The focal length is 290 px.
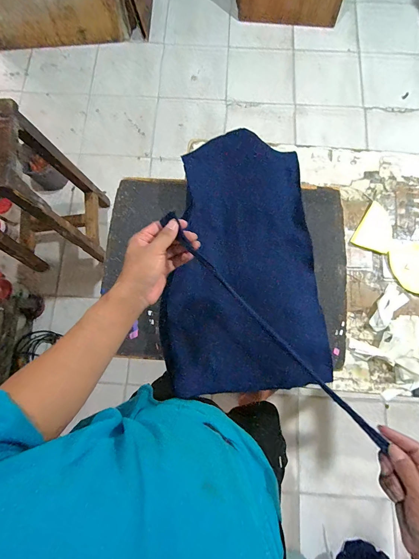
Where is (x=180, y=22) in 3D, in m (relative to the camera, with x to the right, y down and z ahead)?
(-0.185, -1.656, 1.888)

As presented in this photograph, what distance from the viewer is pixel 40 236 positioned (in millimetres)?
1422

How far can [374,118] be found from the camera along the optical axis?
1.72m

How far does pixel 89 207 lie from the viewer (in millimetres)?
1370

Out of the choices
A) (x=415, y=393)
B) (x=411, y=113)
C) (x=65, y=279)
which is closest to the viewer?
(x=415, y=393)

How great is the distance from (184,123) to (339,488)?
2.01m

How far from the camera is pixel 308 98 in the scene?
177.9cm

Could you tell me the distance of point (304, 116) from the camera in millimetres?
1747

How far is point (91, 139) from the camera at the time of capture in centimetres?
167.6

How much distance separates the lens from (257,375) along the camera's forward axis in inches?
24.97

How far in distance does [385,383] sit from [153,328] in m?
0.54

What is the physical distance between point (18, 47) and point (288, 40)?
166.2cm

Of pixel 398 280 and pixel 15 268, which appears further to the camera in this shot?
pixel 15 268

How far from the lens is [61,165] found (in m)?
1.14

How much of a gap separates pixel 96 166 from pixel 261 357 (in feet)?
4.67

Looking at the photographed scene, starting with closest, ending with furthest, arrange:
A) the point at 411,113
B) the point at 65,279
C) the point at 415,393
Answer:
the point at 415,393 → the point at 65,279 → the point at 411,113

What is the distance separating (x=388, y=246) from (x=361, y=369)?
0.987 ft

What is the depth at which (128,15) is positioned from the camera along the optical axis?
1733 millimetres

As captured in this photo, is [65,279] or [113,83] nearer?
[65,279]

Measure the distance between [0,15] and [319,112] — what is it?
1909 mm

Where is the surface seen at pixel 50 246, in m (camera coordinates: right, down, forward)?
(-0.809, -0.166, 1.488)

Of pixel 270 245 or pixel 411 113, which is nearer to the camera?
pixel 270 245

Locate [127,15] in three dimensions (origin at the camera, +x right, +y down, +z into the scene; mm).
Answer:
(-483, -1560, 1731)
